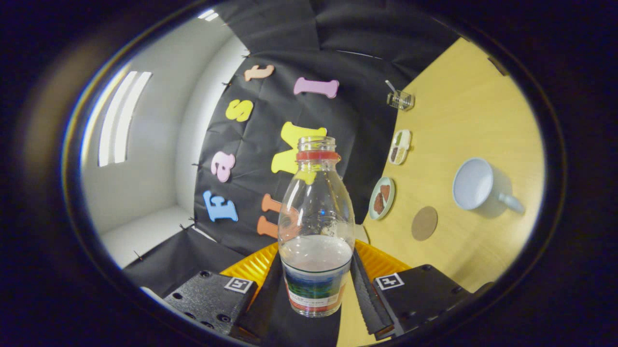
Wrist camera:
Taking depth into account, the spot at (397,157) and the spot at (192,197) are 190 cm apart.
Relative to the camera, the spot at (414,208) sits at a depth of 38 cm.
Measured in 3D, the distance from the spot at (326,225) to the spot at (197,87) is 237 cm.
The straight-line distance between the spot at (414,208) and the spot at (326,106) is 79 cm.
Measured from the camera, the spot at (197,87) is 126 cm away.
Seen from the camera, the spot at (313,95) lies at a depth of 86 cm.
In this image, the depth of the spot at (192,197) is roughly 137 cm.
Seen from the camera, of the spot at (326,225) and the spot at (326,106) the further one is the spot at (326,106).
